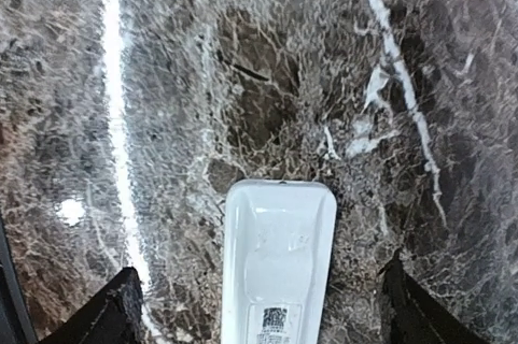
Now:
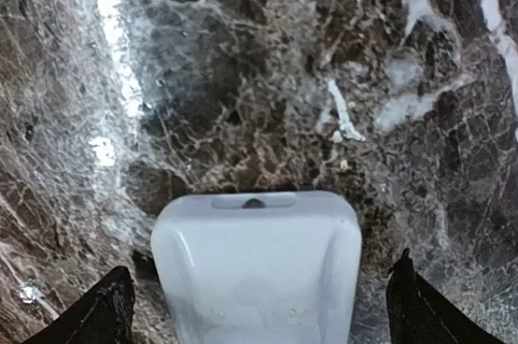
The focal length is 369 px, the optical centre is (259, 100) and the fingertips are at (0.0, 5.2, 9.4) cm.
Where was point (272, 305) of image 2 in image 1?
[291, 232]
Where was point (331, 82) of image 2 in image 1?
[326, 128]
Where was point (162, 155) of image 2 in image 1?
[234, 157]
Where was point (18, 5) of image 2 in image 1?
[166, 63]
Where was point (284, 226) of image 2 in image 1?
[301, 192]
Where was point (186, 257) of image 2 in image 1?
[248, 203]
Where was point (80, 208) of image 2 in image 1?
[174, 186]
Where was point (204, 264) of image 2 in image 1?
[257, 207]
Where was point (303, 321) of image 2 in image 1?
[306, 246]
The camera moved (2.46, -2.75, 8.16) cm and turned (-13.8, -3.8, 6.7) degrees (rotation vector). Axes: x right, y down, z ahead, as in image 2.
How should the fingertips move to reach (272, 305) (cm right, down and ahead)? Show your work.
Match in image 1: (291, 232)
Lens distortion: significant, but it mostly cancels in the depth
Without the rotation = (291, 232) rotated by (13.8, 3.8, -6.7) degrees = (323, 133)
Shift in y = 133 - 305 = -172 px
Pixels from centre = 133 - 100 = 33 px
Depth = (focal length * move down - pixels from centre * move ahead) / shift = (369 * (-2.75) - 33 * 8.16) / (-172) = (-1014.75 - 269.28) / (-172) = -1284.03 / (-172) = 7.5 cm
Right of the camera ≈ 0.3 cm
Down from the camera ≈ 4.6 cm
From the fingertips = (right, down, depth) - fingertips = (0.3, 4.6, 7.5) - (0.0, 5.2, 9.4) = (0.3, -0.6, -1.9) cm
Between the fingers? maybe
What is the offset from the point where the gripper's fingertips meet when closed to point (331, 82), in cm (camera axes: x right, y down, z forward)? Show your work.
Match in image 1: (326, 128)
Lens distortion: small
Without the rotation = (326, 128) rotated by (13.8, 3.8, -6.7) degrees = (350, 29)
Shift in y = 29 - 82 = -53 px
Pixels from centre = 29 - 100 = -71 px
Depth = (focal length * move down - pixels from centre * move ahead) / shift = (369 * (-2.75) - (-71) * 8.16) / (-53) = (-1014.75 - (-579.36)) / (-53) = -435.39 / (-53) = 8.2 cm
Right of the camera = (x - centre x) * depth / focal length = (331 - 259) * 8.2 / 369 = 1.6 cm
Down from the camera = (y - centre y) * depth / focal length = (82 - 100) * 8.2 / 369 = -0.4 cm
From the fingertips = (right, down, depth) - fingertips = (1.6, -0.4, 8.2) - (0.0, 5.2, 9.4) = (1.6, -5.6, -1.2) cm
Between the fingers? no
